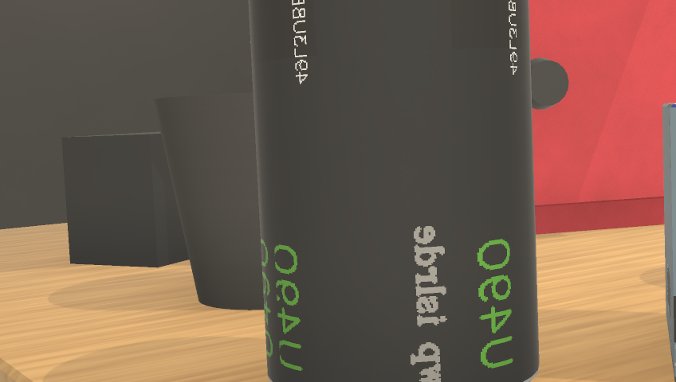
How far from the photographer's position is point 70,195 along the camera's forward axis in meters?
0.518

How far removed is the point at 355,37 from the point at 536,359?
0.318 feet

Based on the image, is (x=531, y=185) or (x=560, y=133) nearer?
(x=531, y=185)

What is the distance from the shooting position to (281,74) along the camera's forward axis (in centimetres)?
23.5

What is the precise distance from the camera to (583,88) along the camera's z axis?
544mm

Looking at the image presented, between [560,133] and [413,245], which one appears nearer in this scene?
[413,245]

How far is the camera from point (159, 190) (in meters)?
0.496

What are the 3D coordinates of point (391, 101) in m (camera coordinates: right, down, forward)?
(0.012, -0.021, 0.223)

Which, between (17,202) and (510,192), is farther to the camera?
(17,202)

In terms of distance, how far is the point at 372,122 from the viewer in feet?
0.736

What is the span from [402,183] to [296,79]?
0.036 metres

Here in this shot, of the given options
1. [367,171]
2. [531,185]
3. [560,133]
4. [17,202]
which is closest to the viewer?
[367,171]

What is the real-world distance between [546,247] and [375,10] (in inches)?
12.05

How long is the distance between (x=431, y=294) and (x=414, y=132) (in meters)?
0.038

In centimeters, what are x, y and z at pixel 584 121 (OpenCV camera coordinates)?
(13.9, -3.9, 54.5)

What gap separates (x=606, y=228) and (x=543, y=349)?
0.951ft

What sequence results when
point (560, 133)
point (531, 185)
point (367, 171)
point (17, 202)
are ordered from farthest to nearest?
point (17, 202) > point (560, 133) > point (531, 185) > point (367, 171)

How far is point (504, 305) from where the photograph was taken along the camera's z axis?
23.6 cm

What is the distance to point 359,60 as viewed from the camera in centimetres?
22.4

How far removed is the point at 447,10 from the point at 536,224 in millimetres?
349

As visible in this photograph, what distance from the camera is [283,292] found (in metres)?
0.243

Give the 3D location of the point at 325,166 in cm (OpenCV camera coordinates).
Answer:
(-0.3, -0.6, 22.9)

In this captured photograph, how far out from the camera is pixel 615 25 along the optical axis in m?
0.546
